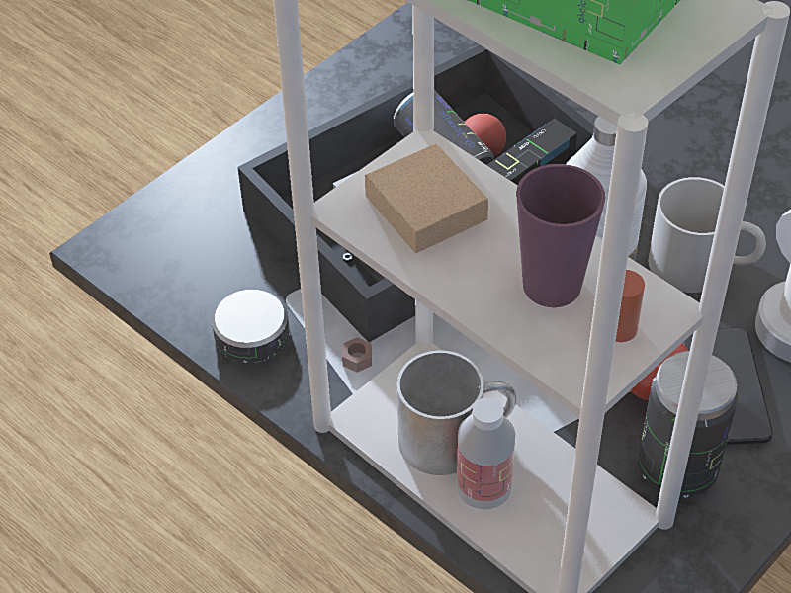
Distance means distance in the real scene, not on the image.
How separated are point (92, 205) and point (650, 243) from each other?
146.0 cm

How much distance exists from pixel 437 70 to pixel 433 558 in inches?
25.65

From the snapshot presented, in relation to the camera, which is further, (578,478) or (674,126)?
(674,126)

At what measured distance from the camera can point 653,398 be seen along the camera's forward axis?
4.810 ft

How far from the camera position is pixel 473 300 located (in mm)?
1284

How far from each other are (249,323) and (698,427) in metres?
0.512

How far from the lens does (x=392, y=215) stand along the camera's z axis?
4.369 feet

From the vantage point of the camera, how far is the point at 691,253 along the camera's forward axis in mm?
1676

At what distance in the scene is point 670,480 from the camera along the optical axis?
145.2 cm

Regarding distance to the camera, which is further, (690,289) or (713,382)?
(690,289)

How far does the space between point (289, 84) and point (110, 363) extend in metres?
1.519

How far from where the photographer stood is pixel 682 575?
4.860 feet

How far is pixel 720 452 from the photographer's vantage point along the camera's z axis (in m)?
1.496

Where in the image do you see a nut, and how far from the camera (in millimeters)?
(357, 348), 1668 millimeters

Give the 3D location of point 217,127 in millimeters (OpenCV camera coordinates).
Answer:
(-365, -345, 3065)

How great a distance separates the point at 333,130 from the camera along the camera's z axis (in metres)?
1.812

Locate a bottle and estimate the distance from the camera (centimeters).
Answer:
(485,456), 145.2 centimeters

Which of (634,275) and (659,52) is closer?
(659,52)

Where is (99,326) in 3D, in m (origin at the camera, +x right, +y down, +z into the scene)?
(-0.538, 0.055, 2.720)
